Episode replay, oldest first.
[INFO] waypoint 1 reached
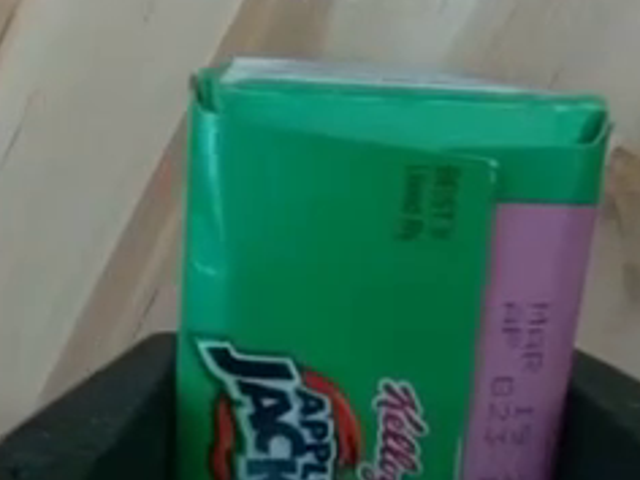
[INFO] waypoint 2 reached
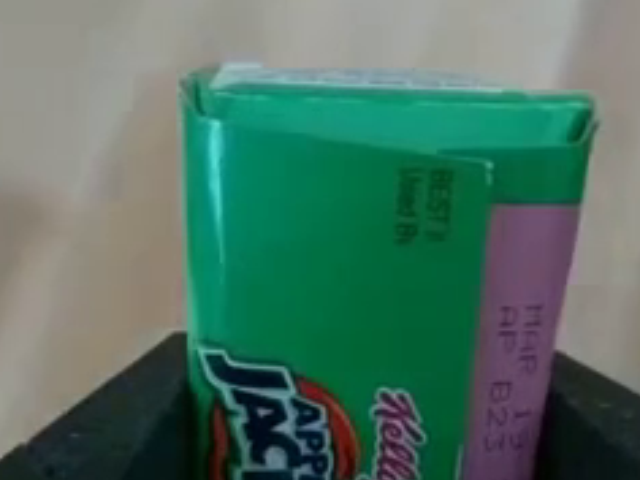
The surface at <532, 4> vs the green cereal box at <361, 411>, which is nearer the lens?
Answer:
the green cereal box at <361, 411>
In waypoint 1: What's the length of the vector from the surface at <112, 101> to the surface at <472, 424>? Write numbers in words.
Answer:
fourteen centimetres
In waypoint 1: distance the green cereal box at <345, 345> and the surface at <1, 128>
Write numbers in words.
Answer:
fifteen centimetres
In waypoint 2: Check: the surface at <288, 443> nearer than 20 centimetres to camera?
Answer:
yes
